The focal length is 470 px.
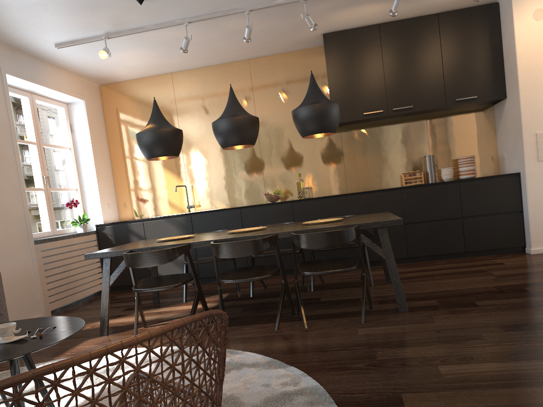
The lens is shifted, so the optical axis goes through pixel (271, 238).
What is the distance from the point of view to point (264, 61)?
20.1ft

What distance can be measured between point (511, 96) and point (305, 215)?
8.55 feet

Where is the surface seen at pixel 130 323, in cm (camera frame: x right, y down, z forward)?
(-125, 75, 416)

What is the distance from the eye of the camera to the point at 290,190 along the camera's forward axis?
6.23m

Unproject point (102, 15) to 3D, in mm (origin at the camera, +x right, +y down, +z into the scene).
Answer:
(-1549, -2047, 4300)

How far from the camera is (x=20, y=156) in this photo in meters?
45.6

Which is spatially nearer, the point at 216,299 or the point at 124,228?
the point at 216,299

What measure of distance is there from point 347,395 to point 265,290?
278cm

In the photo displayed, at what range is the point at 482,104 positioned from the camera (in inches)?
225

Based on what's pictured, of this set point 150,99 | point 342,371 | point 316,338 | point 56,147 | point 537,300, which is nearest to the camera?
point 342,371

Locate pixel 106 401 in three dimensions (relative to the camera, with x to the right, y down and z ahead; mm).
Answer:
(-844, 832, 2397)

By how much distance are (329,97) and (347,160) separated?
84 centimetres

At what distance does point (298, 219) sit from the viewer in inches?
218

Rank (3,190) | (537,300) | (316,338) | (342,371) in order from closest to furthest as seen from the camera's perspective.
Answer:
(342,371) < (316,338) < (537,300) < (3,190)

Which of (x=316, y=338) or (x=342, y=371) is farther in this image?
(x=316, y=338)

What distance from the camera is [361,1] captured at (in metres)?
4.71

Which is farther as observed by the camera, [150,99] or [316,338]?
[150,99]

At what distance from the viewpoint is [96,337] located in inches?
149

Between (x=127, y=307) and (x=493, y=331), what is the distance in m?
3.55

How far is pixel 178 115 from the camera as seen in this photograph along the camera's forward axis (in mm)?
6365

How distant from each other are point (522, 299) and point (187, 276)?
2.49 meters

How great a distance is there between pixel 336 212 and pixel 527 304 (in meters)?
2.58

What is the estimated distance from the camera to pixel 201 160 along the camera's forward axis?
251 inches
